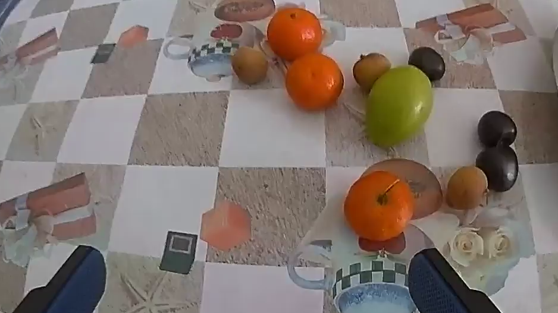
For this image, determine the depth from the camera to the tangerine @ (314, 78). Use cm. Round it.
about 22 centimetres

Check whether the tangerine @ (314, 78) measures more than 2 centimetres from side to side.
yep

